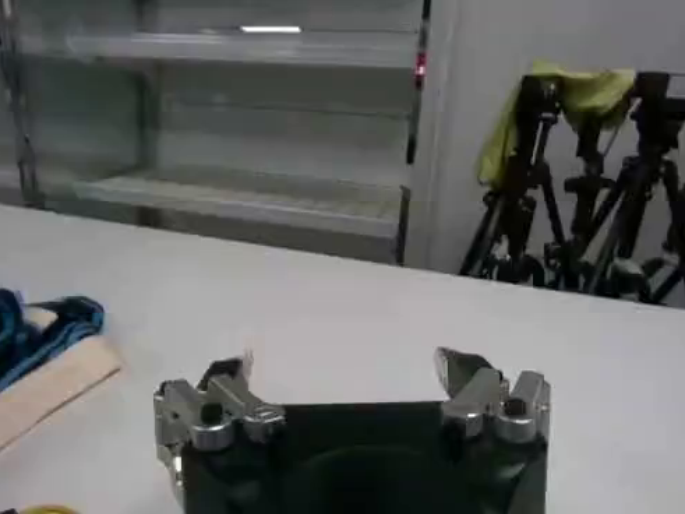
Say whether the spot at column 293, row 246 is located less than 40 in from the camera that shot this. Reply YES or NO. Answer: NO
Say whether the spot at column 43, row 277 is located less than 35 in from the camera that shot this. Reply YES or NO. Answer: YES
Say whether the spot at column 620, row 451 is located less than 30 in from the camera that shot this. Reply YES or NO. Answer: YES
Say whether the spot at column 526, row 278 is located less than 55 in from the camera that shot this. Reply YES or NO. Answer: YES
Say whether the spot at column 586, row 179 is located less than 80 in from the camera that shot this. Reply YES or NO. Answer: YES
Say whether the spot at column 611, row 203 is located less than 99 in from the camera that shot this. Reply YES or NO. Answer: YES
